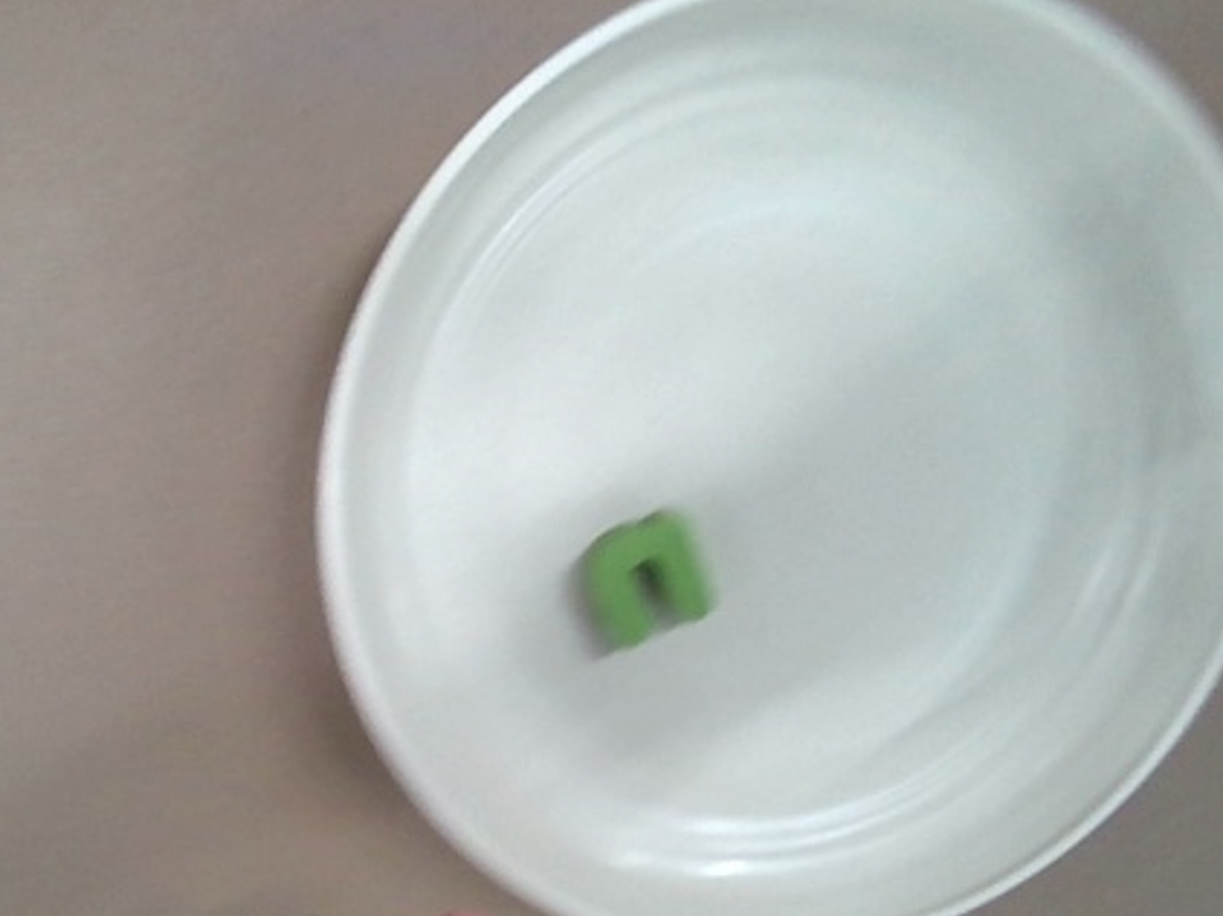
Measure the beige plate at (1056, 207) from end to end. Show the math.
Physical size ≈ 19.8 cm
Edge pixels: (468, 856), (1143, 57)
Apparent size = √((1143 - 468)² + (856 - 57)²) = 1046 px
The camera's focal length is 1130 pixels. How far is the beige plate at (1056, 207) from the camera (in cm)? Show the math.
Depth = focal length × physical size / apparent size = 1130 × 19.8 / 1046 = 21.4 cm
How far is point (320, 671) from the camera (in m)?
0.243
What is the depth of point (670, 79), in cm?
20.6
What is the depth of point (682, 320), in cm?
22.8
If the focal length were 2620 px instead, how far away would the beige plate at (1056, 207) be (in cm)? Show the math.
Depth = focal length × physical size / apparent size = 2620 × 19.8 / 1046 = 49.6 cm
